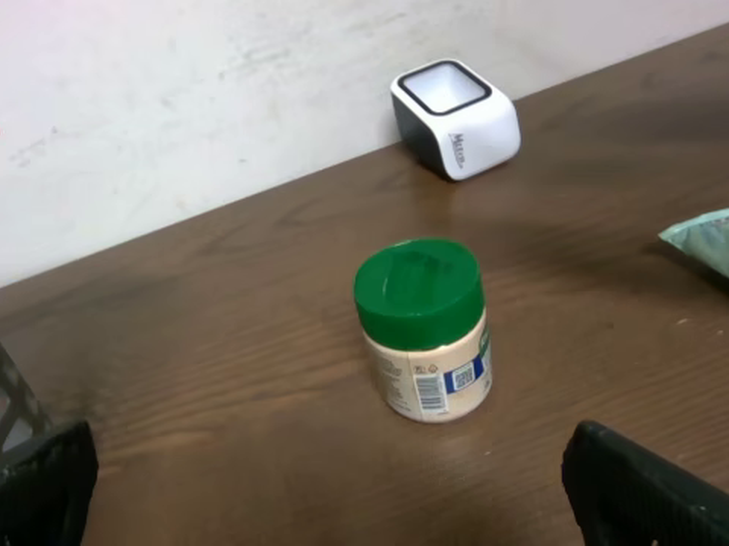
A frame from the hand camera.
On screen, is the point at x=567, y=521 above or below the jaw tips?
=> The point at x=567, y=521 appears below the jaw tips in the 2D image.
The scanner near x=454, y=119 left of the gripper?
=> no
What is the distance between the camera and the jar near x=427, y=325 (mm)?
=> 236 millimetres, roughly.
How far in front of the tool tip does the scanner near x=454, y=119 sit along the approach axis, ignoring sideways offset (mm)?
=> 417 millimetres from the fingertips.
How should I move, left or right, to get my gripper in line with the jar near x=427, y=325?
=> Right for the jar near x=427, y=325.
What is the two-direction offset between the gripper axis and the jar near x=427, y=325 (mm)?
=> Move 49 millimetres right and 54 millimetres down.
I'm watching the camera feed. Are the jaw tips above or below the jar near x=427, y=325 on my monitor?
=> In the photo, the jaw tips are below the jar near x=427, y=325.
